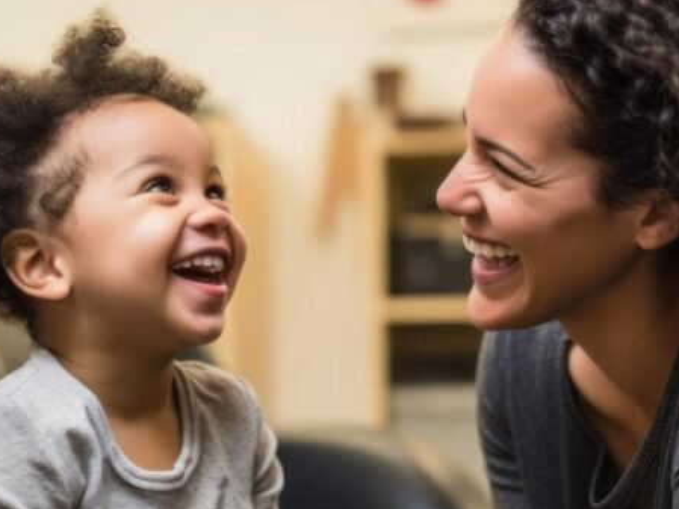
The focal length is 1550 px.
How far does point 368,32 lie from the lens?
4464mm

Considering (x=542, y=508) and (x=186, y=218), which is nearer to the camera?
(x=186, y=218)

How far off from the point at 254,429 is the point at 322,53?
327 cm

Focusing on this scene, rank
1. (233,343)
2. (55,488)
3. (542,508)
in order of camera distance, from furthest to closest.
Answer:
(233,343)
(542,508)
(55,488)

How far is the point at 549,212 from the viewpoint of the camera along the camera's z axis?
1128 millimetres

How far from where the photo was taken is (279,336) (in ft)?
14.7

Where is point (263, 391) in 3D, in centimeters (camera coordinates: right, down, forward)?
(-22, 40, 447)

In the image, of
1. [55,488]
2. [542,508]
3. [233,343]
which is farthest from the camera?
[233,343]

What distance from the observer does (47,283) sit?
120 centimetres

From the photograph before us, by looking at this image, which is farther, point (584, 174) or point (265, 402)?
point (265, 402)

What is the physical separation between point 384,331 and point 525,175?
277cm

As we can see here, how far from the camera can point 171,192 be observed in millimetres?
1190

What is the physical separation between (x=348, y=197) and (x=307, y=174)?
0.14 m

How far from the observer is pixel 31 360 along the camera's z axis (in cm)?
122

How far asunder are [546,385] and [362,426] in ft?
2.98

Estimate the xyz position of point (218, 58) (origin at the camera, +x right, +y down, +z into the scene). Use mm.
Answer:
(-353, -574, 4536)

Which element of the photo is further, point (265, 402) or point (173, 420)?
point (265, 402)

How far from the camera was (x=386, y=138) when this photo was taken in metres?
3.92

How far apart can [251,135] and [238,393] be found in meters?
3.21

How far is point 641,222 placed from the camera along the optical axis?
1.14m

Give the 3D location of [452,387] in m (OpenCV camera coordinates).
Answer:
(0.30, 0.35, 4.02)

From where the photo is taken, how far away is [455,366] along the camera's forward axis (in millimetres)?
4094

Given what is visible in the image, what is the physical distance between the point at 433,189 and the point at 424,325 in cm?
37
